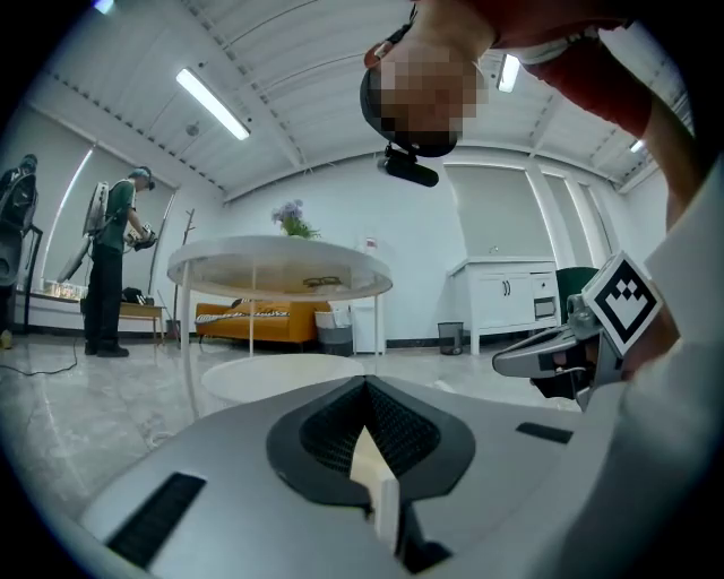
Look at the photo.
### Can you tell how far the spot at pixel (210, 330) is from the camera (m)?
Approximately 1.581 m.

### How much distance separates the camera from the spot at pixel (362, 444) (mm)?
372 mm or so.

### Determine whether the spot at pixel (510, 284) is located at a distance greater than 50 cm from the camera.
yes

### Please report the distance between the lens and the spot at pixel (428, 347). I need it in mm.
It's about 1708 mm away.

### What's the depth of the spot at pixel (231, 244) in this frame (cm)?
That's 19.3 cm.

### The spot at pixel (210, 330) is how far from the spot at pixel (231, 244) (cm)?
My estimate is 215.7 cm.

